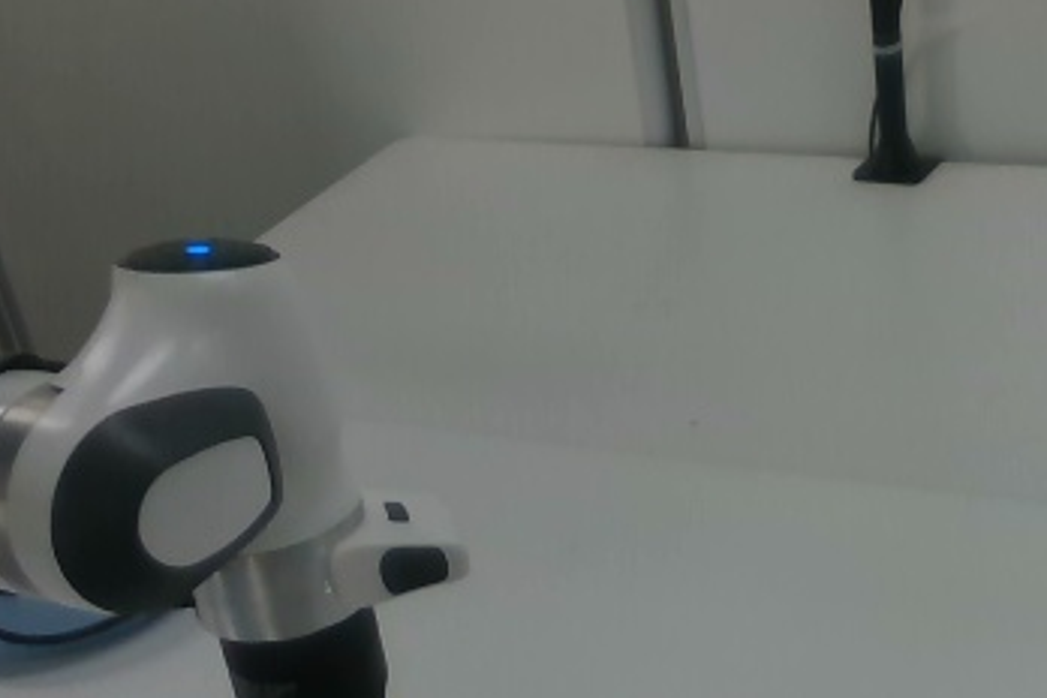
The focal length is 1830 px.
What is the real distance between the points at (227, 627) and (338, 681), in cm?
6.0
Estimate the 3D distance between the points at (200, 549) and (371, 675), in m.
0.16
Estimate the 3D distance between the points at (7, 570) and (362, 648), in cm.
18.5
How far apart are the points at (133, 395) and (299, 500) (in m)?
0.10
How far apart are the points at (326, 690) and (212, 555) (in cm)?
13.2
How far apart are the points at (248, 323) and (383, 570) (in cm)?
13.9
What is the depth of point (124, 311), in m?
0.77
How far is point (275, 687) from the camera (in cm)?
86.7
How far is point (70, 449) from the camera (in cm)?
72.3
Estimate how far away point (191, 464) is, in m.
0.74
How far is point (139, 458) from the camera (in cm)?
72.9
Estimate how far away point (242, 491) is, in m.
0.77
